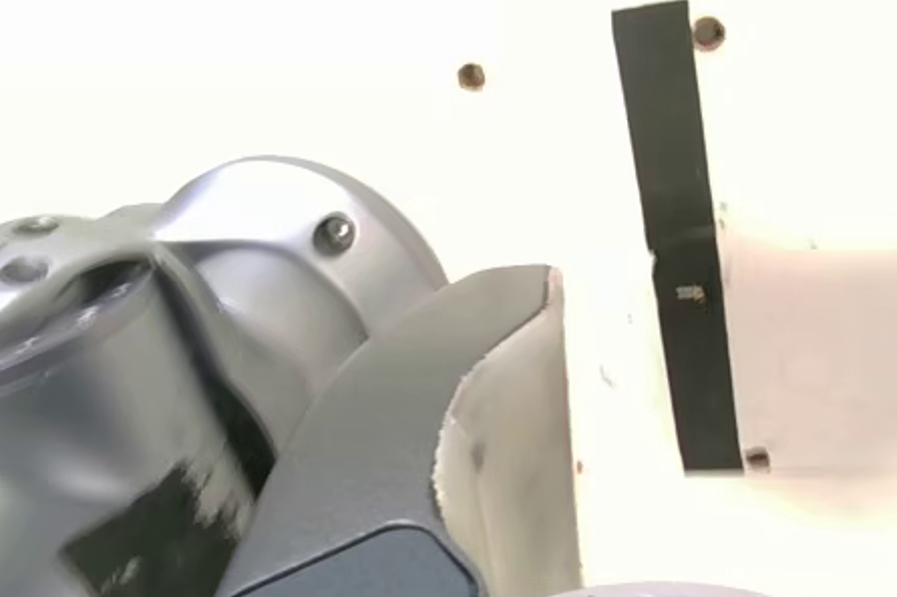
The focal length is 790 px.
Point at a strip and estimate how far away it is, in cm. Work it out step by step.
Position in the image: (678, 234)
Edges: (647, 243), (715, 235)
Size in pixels = √((715 - 647)² + (243 - 235)²) = 68 px
Physical size ≈ 1.9 cm
Depth = focal length × physical size / size in pixels = 790 × 1.9 / 68 = 22.1 cm
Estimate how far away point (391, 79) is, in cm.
22.0
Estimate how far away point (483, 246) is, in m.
0.241
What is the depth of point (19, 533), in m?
0.142
